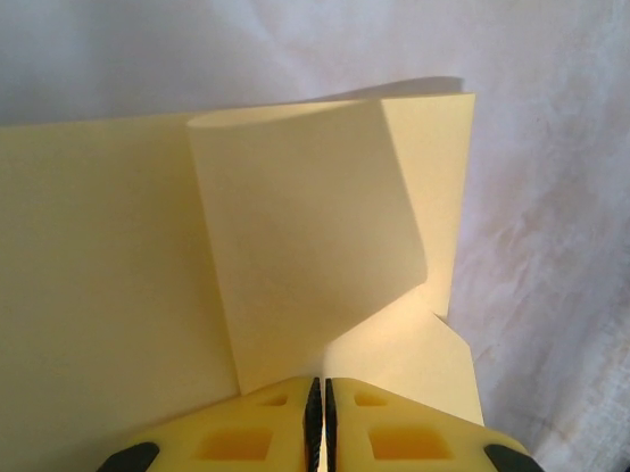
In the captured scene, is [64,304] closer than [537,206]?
Yes

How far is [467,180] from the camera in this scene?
0.359 ft

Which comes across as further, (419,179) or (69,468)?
(419,179)

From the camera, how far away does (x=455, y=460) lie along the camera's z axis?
0.06 meters

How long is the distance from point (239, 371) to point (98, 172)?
0.137 ft

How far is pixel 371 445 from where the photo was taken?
6.6cm

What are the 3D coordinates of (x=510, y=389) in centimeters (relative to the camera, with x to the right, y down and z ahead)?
(7.2, 5.7, 16.5)

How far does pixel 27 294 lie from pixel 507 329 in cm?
13.9

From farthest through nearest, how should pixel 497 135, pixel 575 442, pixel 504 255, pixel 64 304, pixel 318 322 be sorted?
1. pixel 575 442
2. pixel 504 255
3. pixel 497 135
4. pixel 318 322
5. pixel 64 304

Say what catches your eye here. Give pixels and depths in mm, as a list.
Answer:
- paper (301,241): 80 mm

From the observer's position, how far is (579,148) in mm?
145

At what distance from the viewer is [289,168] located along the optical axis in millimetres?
74

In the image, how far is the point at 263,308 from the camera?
78 millimetres

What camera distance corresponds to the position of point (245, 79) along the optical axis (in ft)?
0.21

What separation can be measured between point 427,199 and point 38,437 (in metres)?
0.08

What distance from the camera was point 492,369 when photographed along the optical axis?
0.491 feet

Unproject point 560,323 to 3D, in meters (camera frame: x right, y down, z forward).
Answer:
(0.099, 0.035, 0.179)

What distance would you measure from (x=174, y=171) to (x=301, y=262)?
2.9cm
